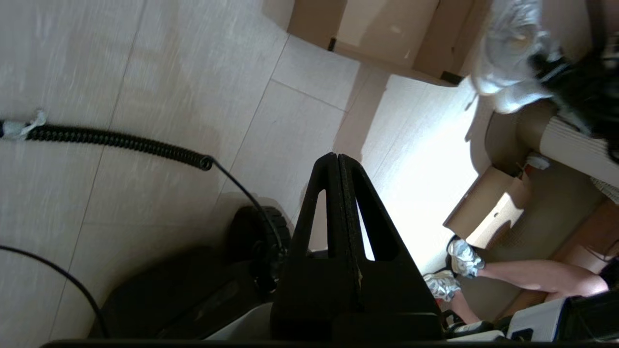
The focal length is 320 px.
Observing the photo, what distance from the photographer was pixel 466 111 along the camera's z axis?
0.86 m

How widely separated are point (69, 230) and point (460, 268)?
4.214 feet

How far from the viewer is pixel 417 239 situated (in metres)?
1.09

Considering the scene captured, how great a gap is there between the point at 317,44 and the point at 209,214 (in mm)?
357

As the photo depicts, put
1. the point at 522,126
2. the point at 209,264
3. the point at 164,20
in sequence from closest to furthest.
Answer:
the point at 164,20, the point at 209,264, the point at 522,126

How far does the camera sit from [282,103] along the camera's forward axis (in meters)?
0.55

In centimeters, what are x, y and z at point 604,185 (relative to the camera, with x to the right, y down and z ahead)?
(93.0, 1.9, 97.8)

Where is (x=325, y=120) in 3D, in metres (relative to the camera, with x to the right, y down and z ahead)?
(0.032, -0.116, 0.617)

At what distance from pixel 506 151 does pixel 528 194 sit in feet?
0.58

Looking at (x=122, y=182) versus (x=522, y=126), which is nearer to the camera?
(x=122, y=182)

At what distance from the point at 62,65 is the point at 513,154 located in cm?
126.2

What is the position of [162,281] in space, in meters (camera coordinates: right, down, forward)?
(-0.253, 0.177, 0.540)

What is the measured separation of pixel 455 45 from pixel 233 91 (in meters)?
0.42

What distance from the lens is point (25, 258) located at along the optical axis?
1.491ft

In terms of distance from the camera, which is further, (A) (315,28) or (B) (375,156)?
(B) (375,156)

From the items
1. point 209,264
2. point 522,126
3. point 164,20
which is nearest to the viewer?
point 164,20

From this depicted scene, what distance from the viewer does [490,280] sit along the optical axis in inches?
47.92

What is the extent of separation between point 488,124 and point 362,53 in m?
0.58

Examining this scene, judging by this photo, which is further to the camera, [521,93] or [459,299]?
[459,299]

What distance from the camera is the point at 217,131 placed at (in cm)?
51.1

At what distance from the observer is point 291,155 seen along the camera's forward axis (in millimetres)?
619

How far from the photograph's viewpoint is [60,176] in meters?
0.42

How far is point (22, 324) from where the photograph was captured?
50.4cm
